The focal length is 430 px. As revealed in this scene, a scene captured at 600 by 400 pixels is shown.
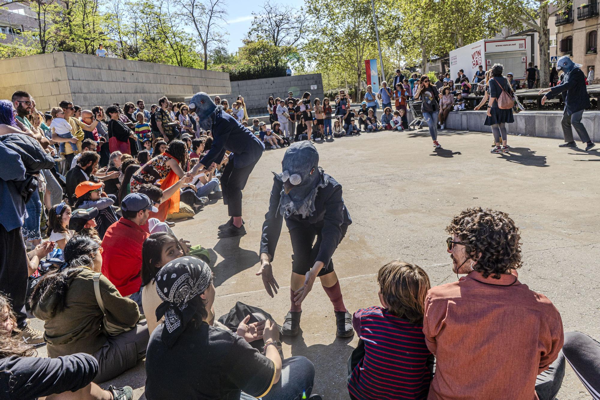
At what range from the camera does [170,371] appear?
1.87 m

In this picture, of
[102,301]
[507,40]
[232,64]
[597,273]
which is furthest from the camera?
[232,64]

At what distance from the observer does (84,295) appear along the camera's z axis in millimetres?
2768

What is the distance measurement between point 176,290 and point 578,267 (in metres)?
3.68

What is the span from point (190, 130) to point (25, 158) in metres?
10.0

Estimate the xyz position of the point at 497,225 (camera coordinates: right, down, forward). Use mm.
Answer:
(857, 112, 1876)

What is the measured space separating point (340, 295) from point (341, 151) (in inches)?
375

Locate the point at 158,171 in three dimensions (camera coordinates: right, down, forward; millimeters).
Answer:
(-1915, -388, 5863)

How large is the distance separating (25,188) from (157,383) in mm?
2863

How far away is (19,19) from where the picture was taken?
2040 inches

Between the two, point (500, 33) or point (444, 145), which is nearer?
point (444, 145)

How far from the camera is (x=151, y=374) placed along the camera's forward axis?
1.91 m

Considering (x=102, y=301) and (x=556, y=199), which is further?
(x=556, y=199)

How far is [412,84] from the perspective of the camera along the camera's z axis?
66.1ft

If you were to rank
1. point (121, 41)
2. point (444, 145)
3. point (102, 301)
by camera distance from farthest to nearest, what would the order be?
point (121, 41), point (444, 145), point (102, 301)

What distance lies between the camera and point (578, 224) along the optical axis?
493cm

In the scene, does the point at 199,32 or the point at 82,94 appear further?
the point at 199,32

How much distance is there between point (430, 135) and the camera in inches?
548

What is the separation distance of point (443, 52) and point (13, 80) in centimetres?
4452

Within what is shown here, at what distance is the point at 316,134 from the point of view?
16750mm

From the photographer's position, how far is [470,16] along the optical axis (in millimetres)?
34938

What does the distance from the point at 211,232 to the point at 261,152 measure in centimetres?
138

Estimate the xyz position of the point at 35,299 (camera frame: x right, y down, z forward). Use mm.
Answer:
(-1670, 627, 2738)
